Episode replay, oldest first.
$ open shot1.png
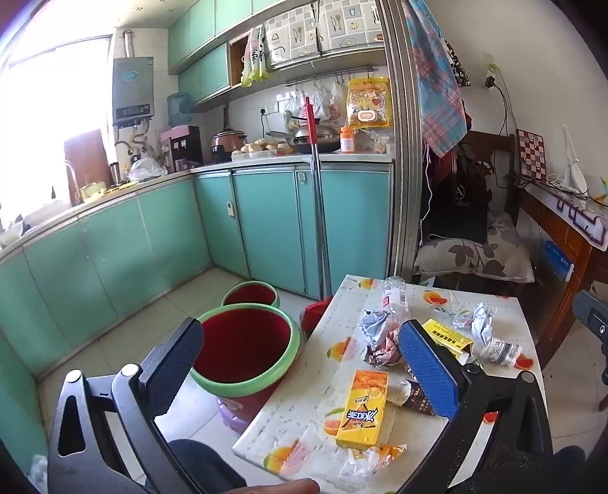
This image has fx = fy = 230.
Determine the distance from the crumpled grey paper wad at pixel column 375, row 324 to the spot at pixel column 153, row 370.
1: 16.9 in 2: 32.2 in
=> 1
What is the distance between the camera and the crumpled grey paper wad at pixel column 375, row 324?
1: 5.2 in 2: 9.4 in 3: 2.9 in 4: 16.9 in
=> 4
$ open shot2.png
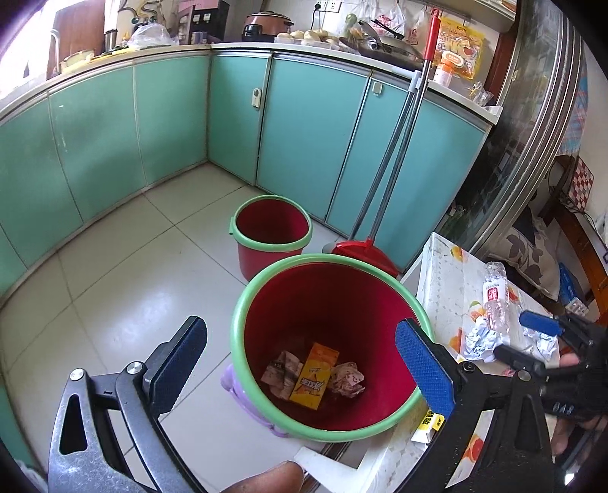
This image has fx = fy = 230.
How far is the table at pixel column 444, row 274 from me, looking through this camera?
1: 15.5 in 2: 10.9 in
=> 1
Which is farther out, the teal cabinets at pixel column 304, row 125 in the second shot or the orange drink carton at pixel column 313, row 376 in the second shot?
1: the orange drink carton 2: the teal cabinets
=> 2
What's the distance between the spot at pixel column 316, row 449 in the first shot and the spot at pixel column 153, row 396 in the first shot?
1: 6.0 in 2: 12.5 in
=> 2
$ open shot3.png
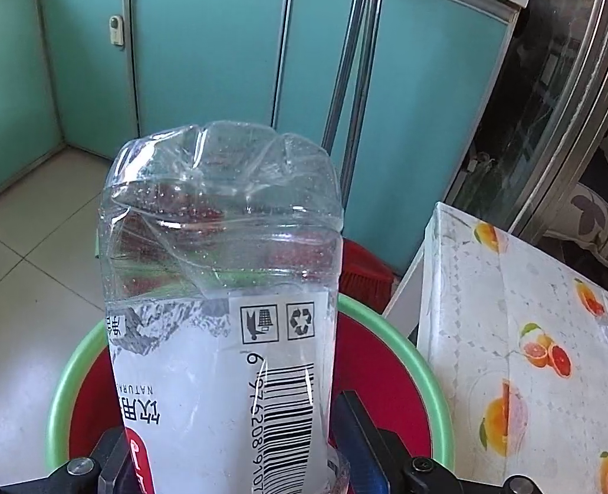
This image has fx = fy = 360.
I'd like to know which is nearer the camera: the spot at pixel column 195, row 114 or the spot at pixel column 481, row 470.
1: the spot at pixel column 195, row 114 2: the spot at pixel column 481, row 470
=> 2
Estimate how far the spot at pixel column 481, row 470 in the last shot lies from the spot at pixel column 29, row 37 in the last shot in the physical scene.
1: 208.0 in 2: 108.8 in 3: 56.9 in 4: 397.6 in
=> 3
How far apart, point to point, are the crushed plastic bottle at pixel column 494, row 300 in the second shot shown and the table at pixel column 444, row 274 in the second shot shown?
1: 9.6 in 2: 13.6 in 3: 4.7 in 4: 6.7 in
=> 3
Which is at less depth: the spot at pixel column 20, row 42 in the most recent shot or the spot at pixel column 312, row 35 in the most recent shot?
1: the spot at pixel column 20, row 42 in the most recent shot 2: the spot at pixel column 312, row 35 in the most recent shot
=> 2
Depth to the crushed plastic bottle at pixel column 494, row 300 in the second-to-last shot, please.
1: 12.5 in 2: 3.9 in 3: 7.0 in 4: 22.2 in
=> 1
